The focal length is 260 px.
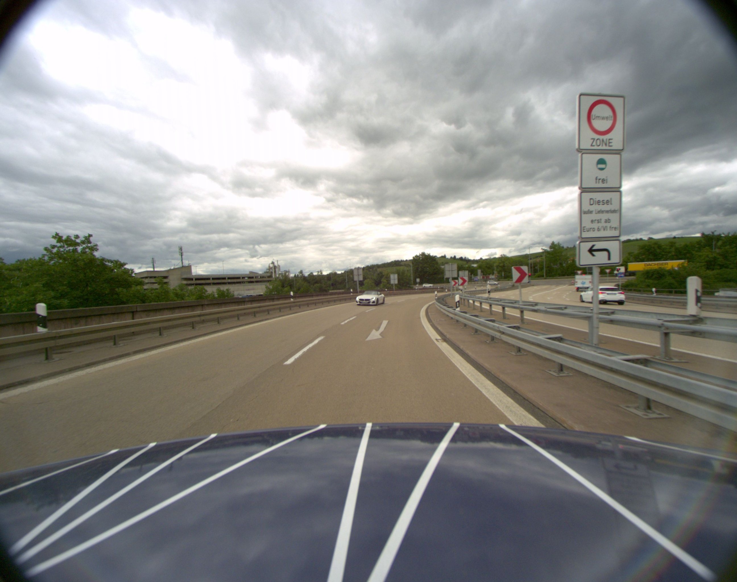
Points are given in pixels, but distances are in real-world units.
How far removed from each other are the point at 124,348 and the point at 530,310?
11310 millimetres

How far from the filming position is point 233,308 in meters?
13.1

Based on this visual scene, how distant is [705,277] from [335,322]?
63.1 meters

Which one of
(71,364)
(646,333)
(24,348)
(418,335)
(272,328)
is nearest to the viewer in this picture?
(646,333)

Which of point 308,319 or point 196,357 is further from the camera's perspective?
point 308,319

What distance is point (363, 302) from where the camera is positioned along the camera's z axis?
71.3 ft

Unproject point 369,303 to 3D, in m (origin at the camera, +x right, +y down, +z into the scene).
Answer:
(-0.02, 0.84, 21.90)

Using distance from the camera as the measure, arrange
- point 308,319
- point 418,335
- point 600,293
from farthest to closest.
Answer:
point 600,293 > point 308,319 > point 418,335

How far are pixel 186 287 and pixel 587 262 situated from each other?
76.8m

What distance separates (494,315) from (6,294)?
2571 centimetres

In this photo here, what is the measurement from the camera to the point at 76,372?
5.15m

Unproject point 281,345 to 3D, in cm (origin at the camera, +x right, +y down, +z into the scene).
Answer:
(-258, 153, 758)

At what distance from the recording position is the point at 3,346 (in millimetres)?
5377

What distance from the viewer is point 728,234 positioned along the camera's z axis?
224 ft

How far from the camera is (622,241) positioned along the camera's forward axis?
4030 mm

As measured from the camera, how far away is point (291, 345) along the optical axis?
7.64 m

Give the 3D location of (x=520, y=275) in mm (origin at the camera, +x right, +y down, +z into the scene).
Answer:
(4517, -552, 7773)

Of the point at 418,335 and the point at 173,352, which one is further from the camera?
the point at 418,335

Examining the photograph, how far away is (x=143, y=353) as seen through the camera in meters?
6.52

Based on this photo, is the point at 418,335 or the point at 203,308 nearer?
the point at 418,335

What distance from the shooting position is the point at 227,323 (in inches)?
467

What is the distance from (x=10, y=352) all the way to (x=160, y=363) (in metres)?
2.14

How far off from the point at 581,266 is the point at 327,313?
1382 centimetres
